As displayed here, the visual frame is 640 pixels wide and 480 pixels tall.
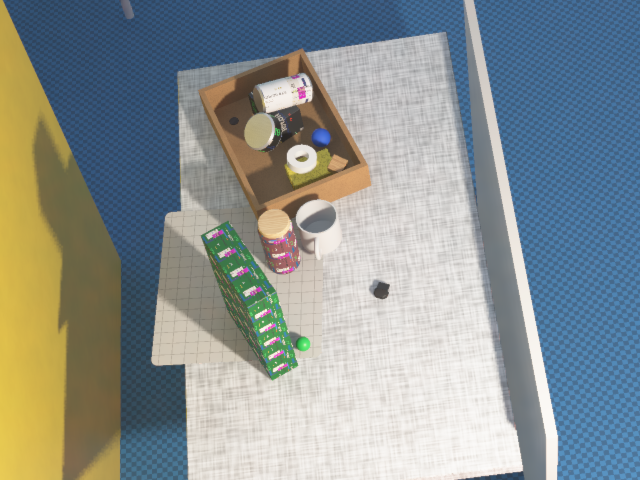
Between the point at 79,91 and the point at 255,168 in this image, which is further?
the point at 79,91

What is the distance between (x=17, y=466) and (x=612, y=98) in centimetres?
214.6

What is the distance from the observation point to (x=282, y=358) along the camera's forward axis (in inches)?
110.33

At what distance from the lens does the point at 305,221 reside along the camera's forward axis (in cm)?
302.4

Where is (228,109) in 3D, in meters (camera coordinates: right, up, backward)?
(-0.212, 0.302, -3.259)

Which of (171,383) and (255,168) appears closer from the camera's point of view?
(255,168)

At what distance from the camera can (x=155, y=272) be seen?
3.966m

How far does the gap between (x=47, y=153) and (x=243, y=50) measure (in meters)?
1.195

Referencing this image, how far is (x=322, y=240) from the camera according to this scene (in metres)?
2.959

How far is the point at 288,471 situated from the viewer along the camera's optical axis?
272.9cm

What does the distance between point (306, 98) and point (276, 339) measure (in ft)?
2.131

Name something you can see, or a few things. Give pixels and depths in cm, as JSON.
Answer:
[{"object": "ball", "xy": [320, 137], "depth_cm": 312.8}, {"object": "box", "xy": [250, 300], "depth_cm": 261.7}]

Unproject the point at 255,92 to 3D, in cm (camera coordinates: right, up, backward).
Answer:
(-14.3, 32.8, -312.7)

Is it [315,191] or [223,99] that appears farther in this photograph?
[223,99]

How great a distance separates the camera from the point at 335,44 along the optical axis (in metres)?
4.358

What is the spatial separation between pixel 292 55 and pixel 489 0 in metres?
1.329

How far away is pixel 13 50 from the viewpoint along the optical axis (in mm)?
3164

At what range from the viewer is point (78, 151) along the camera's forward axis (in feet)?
13.954
